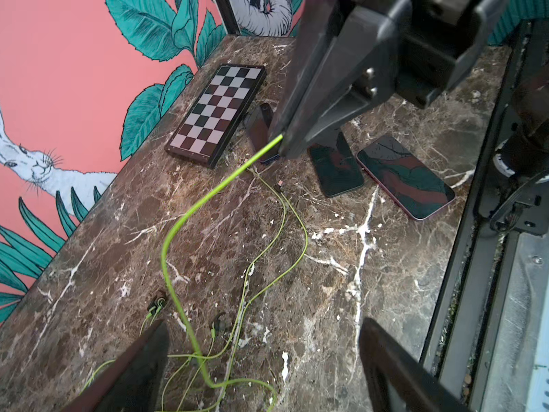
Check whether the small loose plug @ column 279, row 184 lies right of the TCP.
yep

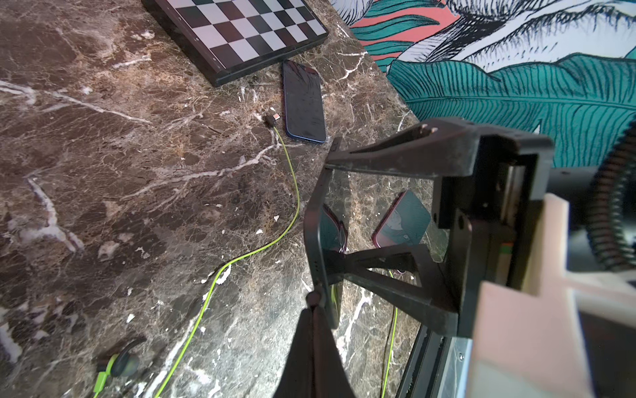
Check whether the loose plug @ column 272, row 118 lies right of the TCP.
nope

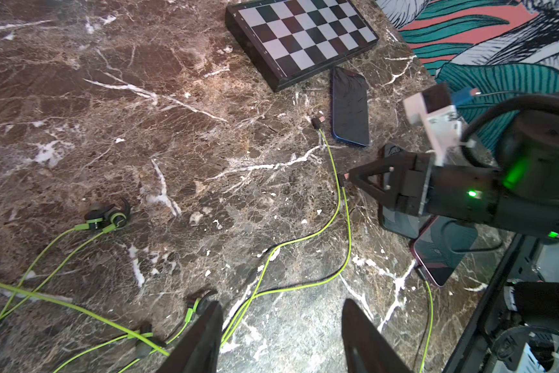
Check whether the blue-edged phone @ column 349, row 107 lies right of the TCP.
yep

